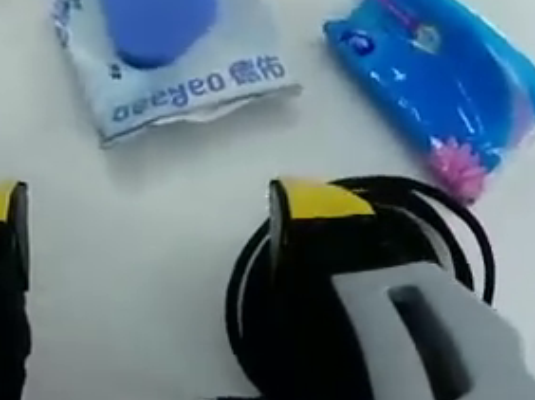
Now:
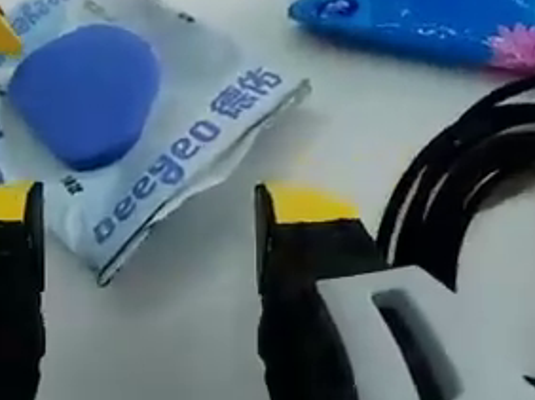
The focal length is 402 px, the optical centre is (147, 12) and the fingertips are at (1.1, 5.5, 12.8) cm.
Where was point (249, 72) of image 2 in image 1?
[267, 57]
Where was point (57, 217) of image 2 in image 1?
[93, 89]
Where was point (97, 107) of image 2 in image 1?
[157, 22]
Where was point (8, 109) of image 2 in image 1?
out of view
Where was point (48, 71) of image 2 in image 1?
out of view
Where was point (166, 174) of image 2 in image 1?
[177, 98]
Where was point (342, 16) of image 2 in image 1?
[356, 52]
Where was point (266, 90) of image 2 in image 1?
[270, 76]
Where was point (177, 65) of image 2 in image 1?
[227, 21]
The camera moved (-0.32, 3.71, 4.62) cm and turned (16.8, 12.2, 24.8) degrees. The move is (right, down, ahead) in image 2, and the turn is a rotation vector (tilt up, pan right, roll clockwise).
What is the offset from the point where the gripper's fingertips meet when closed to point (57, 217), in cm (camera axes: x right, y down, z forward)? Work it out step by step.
Match in image 1: (93, 89)
Lens distortion: too large to triangulate
Estimated depth ≈ 13.7 cm
Right of the camera ≈ -3.4 cm
Down from the camera ≈ 7.8 cm
From the fingertips = (right, down, depth) − fingertips = (-3.4, 7.8, 13.7) − (1.1, 5.5, 12.8) = (-4.5, 2.3, 0.9) cm
Would closing now pinch that exact spot? no
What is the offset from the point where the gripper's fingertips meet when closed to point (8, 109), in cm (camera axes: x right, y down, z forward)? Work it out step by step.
Match in image 1: out of view, so can't triangulate
Estimated depth ≈ 21.3 cm
Right of the camera ≈ -7.9 cm
Down from the camera ≈ 5.4 cm
From the fingertips = (right, down, depth) − fingertips = (-7.9, 5.4, 21.3) − (1.1, 5.5, 12.8) = (-9.0, -0.1, 8.5) cm
Would closing now pinch that exact spot? no
